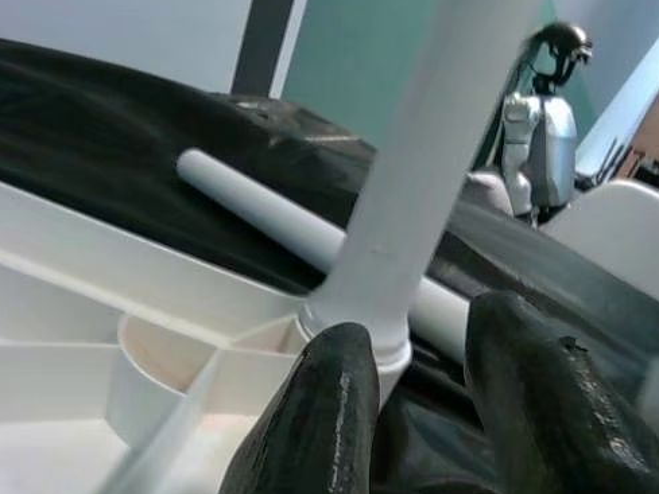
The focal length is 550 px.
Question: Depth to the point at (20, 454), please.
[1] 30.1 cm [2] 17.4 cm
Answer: [2] 17.4 cm

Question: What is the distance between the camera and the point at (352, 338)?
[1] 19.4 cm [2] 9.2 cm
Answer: [2] 9.2 cm

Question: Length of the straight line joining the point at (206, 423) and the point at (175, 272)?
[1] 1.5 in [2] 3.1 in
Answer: [2] 3.1 in

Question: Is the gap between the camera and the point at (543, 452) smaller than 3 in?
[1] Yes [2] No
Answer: [1] Yes

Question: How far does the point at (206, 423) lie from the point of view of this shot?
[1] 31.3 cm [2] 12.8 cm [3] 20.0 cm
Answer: [3] 20.0 cm

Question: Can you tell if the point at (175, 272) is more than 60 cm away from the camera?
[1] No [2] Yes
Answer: [1] No

